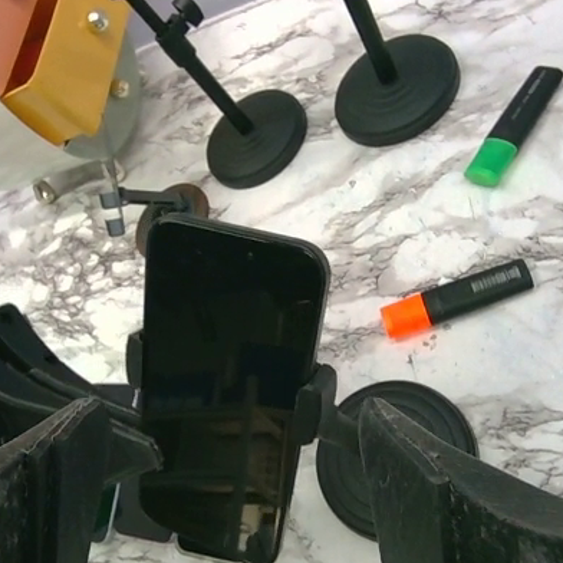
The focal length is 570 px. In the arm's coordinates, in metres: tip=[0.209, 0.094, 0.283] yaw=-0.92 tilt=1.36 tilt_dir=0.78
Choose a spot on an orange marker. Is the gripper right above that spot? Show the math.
Orange marker: at (418, 312)
Spot straight below the gripper: (459, 528)
Error right in the image ≈ 0.000 m
Error up in the image ≈ 0.148 m
Image right, in the arm's axes = (cos(yaw), sin(yaw)) = (cos(-0.92), sin(-0.92)) = (0.606, -0.796)
Image up, in the arm's axes = (-sin(yaw), cos(yaw)) = (0.796, 0.606)
Move = error right × image right + error up × image up = 0.000 × (0.606, -0.796) + 0.148 × (0.796, 0.606) = (0.118, 0.090) m
Target = tip + move = (0.209, 0.094) + (0.118, 0.090) = (0.327, 0.184) m
Length of the move = √(0.118² + 0.090²) = 0.148 m
Lined up (within 0.02 m)? 0.148 ≥ 0.02, so no
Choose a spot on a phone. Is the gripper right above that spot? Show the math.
Phone: at (234, 309)
Spot straight below the gripper: (459, 528)
Error right in the image ≈ -0.020 m
Error up in the image ≈ 0.053 m
Image right, in the arm's axes = (cos(yaw), sin(yaw)) = (cos(-0.92), sin(-0.92)) = (0.606, -0.796)
Image up, in the arm's axes = (-sin(yaw), cos(yaw)) = (0.796, 0.606)
Move = error right × image right + error up × image up = -0.020 × (0.606, -0.796) + 0.053 × (0.796, 0.606) = (0.030, 0.048) m
Target = tip + move = (0.209, 0.094) + (0.030, 0.048) = (0.239, 0.142) m
Length of the move = √(0.030² + 0.048²) = 0.057 m
Lined up (within 0.02 m)? 0.057 ≥ 0.02, so no
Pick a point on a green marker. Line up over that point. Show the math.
Green marker: at (486, 170)
Spot straight below the gripper: (459, 528)
Error right in the image ≈ 0.066 m
Error up in the image ≈ 0.252 m
Image right, in the arm's axes = (cos(yaw), sin(yaw)) = (cos(-0.92), sin(-0.92)) = (0.606, -0.796)
Image up, in the arm's axes = (-sin(yaw), cos(yaw)) = (0.796, 0.606)
Move = error right × image right + error up × image up = 0.066 × (0.606, -0.796) + 0.252 × (0.796, 0.606) = (0.241, 0.100) m
Target = tip + move = (0.209, 0.094) + (0.241, 0.100) = (0.450, 0.194) m
Length of the move = √(0.241² + 0.100²) = 0.261 m
Lined up before moving (within 0.02 m)? 0.261 ≥ 0.02, so no
